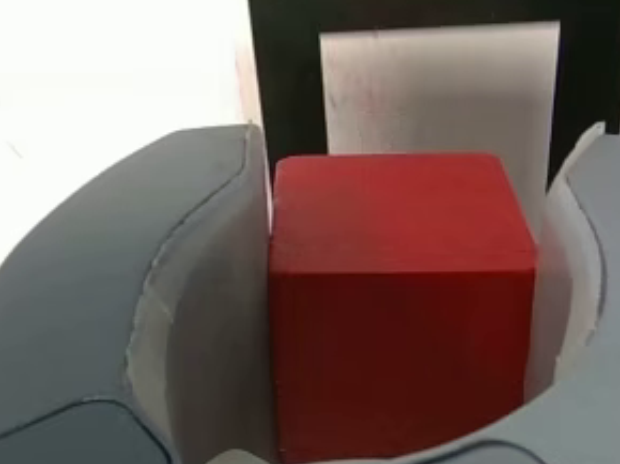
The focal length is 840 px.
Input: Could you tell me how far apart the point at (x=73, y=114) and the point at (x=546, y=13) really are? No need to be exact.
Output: Roughly 13 cm in a straight line.
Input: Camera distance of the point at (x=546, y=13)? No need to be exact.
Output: Maybe 21 cm.
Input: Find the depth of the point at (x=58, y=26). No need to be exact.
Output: Maybe 22 cm.
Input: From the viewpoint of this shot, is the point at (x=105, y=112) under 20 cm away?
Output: No.
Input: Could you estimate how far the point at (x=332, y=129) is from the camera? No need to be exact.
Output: Its depth is about 24 cm.
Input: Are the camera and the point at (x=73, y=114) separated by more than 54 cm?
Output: No.
